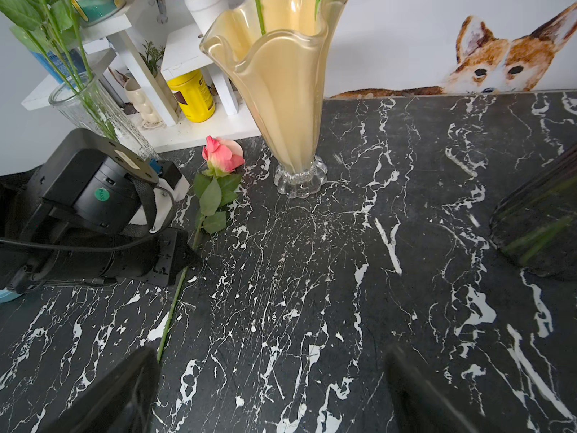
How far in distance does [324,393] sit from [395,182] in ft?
0.945

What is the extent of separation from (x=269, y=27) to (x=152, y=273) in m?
0.316

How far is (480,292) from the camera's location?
0.289m

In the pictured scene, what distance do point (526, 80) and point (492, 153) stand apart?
0.586ft

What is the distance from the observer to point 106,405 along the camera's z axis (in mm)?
60

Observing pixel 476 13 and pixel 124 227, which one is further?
pixel 476 13

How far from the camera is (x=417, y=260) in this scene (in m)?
0.320

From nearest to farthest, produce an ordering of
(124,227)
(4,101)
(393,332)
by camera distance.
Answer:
(124,227) < (393,332) < (4,101)

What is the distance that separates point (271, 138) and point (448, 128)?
1.005 feet

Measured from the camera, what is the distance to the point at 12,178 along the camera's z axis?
0.192 meters

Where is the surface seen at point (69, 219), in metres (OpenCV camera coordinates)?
(-0.171, 0.002, 0.176)

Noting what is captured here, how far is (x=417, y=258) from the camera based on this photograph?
0.321 m

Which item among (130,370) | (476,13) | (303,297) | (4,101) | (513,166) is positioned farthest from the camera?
(4,101)

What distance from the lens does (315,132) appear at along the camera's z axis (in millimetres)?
334

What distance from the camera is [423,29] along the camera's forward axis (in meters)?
0.430

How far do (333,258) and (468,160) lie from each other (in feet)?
0.816

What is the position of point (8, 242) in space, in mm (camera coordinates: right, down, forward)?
(-190, 16, 150)

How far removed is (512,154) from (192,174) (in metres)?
0.536

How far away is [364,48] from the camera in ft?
1.557

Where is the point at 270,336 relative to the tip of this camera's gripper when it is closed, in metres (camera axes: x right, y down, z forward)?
(-0.018, 0.090, 0.210)

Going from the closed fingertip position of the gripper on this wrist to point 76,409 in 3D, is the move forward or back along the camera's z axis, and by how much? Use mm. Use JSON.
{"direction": "back", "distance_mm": 38}

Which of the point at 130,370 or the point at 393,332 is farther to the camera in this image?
the point at 393,332

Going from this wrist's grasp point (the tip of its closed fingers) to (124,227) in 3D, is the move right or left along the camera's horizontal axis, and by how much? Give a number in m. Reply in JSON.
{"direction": "left", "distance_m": 0.141}

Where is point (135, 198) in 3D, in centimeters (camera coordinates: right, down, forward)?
(-13.3, -1.5, 20.1)

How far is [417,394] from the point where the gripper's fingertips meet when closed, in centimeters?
5.0

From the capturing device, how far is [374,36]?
45.6cm
